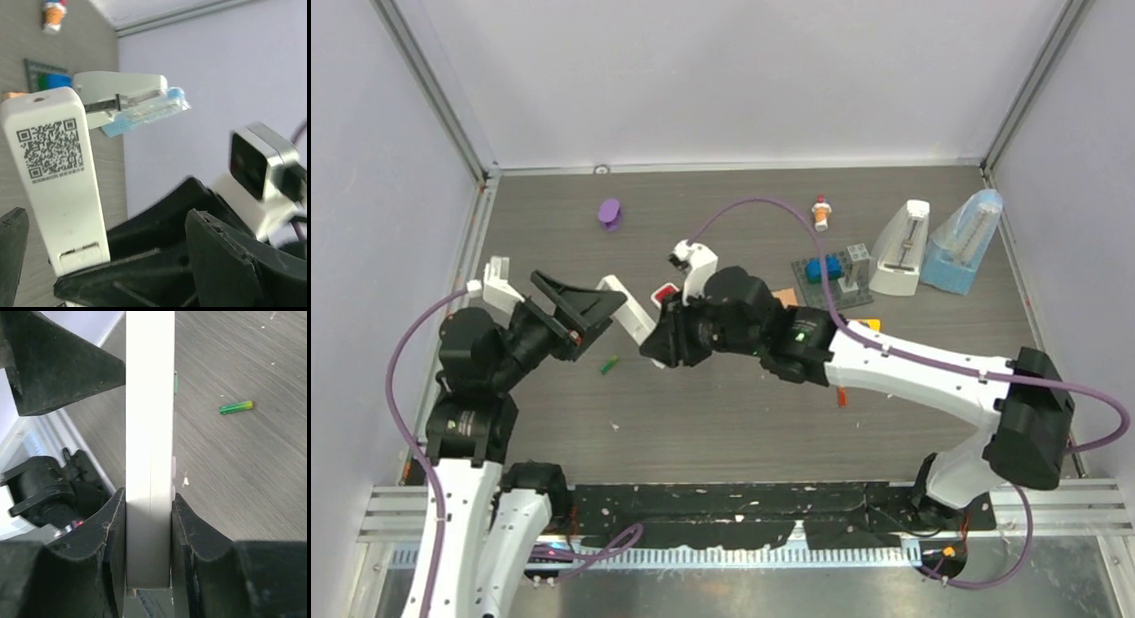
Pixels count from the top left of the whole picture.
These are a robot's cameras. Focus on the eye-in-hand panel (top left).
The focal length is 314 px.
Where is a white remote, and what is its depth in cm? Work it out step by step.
Pixel: (53, 166)
Edges: (25, 190), (94, 169)
Apparent size = √((94 − 25)² + (190 − 169)²) = 72 px
True size ≈ 3.4 cm
Depth = focal length × true size ÷ apparent size = 314 × 3.4 ÷ 72 = 14.8 cm
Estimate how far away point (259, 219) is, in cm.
21.3
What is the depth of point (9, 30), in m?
0.514
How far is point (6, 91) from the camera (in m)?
0.495
